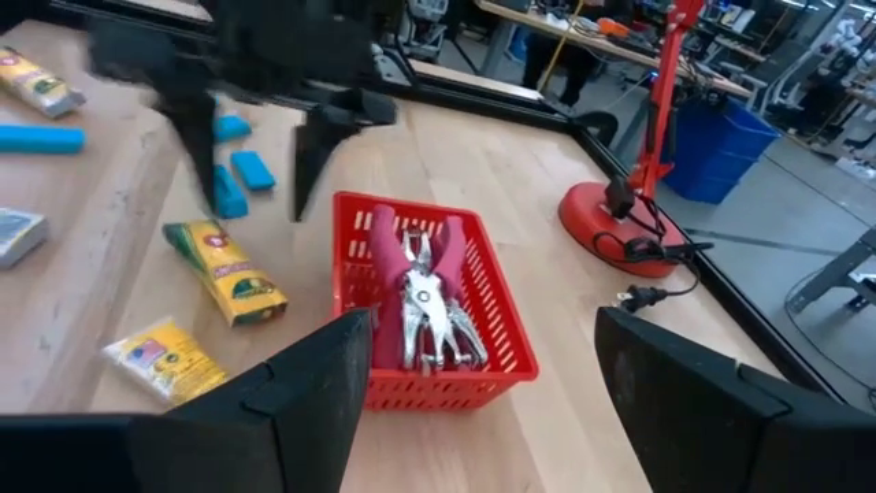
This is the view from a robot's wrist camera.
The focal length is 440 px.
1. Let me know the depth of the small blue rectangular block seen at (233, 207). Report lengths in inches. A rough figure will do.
The camera is 13 in from the small blue rectangular block seen at (233, 207).
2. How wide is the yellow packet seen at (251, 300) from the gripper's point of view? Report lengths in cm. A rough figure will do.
3 cm or so.
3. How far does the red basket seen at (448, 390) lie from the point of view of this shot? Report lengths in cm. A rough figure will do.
24 cm or so.
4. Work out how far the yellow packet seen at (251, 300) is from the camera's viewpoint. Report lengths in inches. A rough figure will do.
11 in.
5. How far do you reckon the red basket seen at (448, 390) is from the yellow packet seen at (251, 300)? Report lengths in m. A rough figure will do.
They're about 0.13 m apart.
